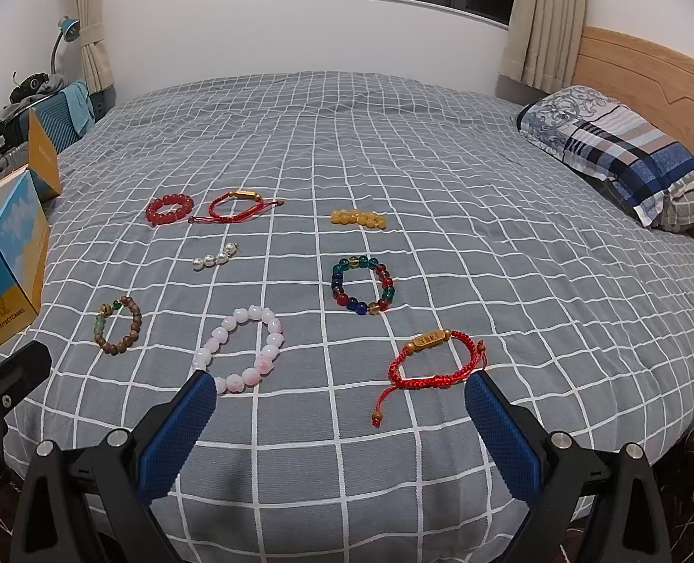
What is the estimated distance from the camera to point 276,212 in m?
0.343

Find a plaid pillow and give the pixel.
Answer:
(622, 161)

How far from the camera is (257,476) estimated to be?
0.143 meters

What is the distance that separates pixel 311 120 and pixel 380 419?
2.456 feet

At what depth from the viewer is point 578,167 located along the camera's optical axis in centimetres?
60.7

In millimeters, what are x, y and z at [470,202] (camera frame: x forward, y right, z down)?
(400, 175, -113)

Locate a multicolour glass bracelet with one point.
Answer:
[362, 284]

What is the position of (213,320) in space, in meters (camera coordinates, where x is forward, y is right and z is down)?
(0.229, -0.107, 0.031)

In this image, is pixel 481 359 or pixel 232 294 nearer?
pixel 481 359

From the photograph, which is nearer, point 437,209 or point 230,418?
point 230,418

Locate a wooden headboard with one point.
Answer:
(657,72)

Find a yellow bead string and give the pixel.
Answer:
(357, 219)

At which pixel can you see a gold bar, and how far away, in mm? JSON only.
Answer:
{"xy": [429, 341], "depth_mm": 218}

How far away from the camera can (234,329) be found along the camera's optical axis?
0.736ft

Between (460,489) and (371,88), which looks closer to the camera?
(460,489)

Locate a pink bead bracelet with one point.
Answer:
(240,347)

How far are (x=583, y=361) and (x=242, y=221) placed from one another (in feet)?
1.241

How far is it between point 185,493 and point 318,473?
0.271ft

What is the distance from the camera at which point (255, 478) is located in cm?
14.2

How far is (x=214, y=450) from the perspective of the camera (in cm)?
14.9

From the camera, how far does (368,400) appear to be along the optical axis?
0.599 feet

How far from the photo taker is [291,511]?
13.1 centimetres

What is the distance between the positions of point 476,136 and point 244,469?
2.894 feet
